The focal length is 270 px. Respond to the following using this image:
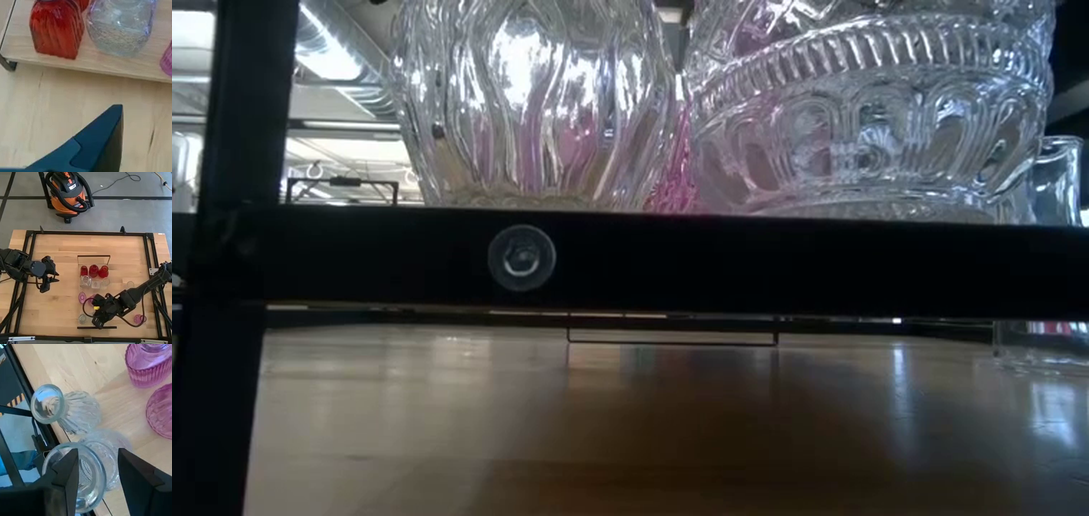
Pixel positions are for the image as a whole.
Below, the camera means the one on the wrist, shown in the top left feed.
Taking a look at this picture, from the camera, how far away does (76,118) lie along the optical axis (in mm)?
371

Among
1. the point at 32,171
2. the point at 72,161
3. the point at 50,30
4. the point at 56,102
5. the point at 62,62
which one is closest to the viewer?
the point at 32,171

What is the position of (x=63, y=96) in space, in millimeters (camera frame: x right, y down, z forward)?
(-29, 14, 380)

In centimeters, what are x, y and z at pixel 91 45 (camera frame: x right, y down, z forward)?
(0.8, -5.3, 35.2)

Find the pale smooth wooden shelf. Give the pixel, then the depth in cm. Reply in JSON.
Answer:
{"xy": [113, 66], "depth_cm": 34.3}

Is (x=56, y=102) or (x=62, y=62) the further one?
(x=56, y=102)

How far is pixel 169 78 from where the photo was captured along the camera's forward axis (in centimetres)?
33.5

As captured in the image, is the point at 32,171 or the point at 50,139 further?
the point at 50,139

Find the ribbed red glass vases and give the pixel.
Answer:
[49, 22]

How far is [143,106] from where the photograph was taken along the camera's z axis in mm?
372

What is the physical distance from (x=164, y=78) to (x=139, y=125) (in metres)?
0.075

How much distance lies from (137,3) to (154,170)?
220 mm

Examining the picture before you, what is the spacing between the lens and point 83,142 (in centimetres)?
7.3

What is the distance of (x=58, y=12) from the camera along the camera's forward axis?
276mm

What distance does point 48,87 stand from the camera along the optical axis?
0.385m

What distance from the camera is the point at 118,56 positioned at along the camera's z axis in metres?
0.346

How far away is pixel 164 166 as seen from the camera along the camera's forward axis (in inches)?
13.69

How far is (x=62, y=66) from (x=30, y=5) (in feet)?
0.323

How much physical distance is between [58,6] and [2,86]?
6.54 inches
